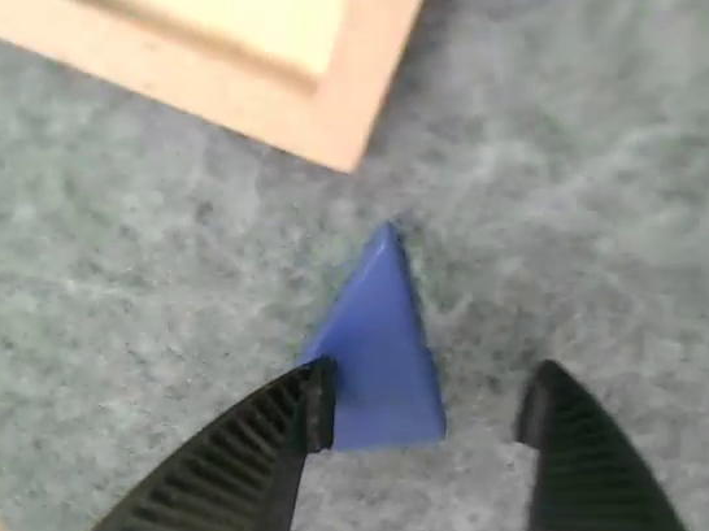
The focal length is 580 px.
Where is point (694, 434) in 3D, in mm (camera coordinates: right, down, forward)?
(74, 37, 124)

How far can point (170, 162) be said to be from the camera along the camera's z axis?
11.1 cm

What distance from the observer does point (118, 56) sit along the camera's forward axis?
94 millimetres

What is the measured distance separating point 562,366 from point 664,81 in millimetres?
58

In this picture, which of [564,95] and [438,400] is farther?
[438,400]

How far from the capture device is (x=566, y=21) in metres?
0.09

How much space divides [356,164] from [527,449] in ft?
0.26

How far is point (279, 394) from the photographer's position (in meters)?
0.11

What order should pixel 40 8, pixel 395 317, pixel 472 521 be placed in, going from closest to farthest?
1. pixel 40 8
2. pixel 395 317
3. pixel 472 521

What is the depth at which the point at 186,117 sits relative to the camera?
10.7 centimetres

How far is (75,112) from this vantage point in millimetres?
109

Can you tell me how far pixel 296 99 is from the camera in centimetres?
9.3

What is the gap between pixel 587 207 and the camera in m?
0.10

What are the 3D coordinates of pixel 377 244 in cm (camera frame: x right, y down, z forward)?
(0.4, -0.4, 11.0)

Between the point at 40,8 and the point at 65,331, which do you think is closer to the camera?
the point at 40,8

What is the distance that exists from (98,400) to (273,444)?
0.06 metres

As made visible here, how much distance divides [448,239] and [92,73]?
0.217ft

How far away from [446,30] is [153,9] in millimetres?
47

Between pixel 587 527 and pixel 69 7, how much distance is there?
10.7 cm

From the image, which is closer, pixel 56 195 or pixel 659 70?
pixel 659 70

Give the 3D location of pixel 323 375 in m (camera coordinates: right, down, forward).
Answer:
(-0.006, 0.022, 0.114)

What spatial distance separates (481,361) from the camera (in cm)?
12.2

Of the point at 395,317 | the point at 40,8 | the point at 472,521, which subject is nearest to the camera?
the point at 40,8
